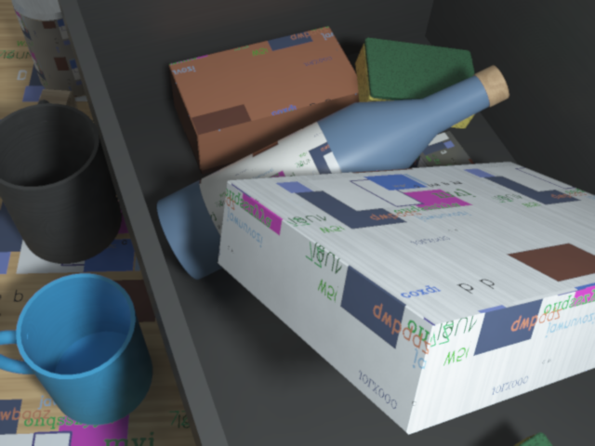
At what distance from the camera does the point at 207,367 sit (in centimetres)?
57.4

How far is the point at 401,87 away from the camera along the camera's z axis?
0.635 metres

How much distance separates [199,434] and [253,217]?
14.2 centimetres

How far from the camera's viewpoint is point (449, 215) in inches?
17.57

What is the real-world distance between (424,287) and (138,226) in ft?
0.533

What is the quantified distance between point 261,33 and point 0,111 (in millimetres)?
284

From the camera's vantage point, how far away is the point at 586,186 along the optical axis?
0.619 m

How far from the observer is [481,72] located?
22.54 inches

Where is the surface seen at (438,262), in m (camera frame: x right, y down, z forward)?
(0.075, 0.021, 0.371)

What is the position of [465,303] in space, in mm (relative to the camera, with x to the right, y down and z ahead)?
(79, 38, 329)

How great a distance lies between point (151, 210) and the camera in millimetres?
660

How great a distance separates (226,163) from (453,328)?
41.2cm

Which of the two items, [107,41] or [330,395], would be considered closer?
[330,395]

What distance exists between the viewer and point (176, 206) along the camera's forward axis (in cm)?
57.0

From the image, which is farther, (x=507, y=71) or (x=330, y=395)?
(x=507, y=71)

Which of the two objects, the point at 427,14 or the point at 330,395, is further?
the point at 427,14

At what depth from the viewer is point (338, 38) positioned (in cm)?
76.3
